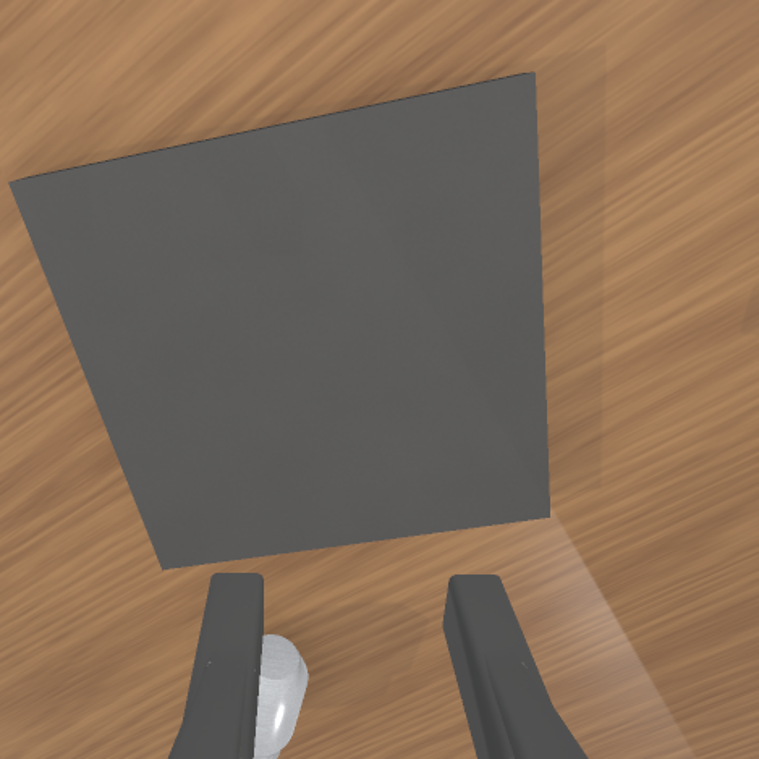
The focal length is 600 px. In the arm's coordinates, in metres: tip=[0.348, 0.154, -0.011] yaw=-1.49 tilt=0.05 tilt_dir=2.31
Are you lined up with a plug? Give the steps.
Plug: pixel (279, 695)
Spot straight below the gripper: (347, 447)
Offset right in the image ≈ -0.016 m
Offset up in the image ≈ -0.075 m
Image right, in the arm's axes = (cos(yaw), sin(yaw)) = (cos(-1.49), sin(-1.49)) = (0.081, -0.997)
Image up, in the arm's axes = (-sin(yaw), cos(yaw)) = (0.997, 0.081)
Move = offset right × image right + offset up × image up = -0.016 × (0.081, -0.997) + (-0.075) × (0.997, 0.081) = (-0.076, 0.010) m
Goal = tip + move = (0.348, 0.154) + (-0.076, 0.010) = (0.272, 0.164) m
Distance to move = √((-0.076)² + 0.010²) = 0.077 m
Lined up (within 0.02 m)? 0.077 ≥ 0.02, so no
